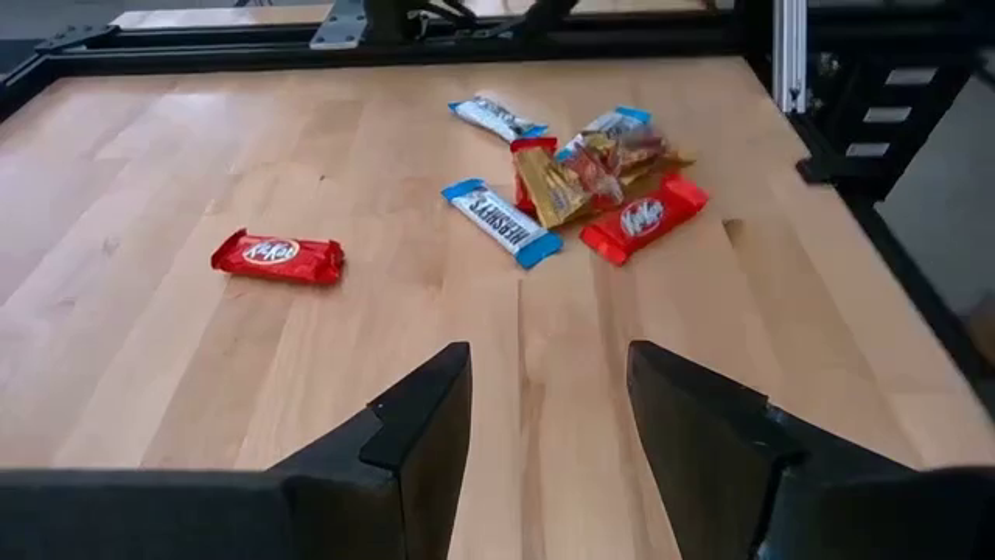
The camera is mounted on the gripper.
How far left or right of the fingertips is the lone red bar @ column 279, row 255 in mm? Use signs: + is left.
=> +153
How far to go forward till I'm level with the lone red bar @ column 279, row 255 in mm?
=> 211
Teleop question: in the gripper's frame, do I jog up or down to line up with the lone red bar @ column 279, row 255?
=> down
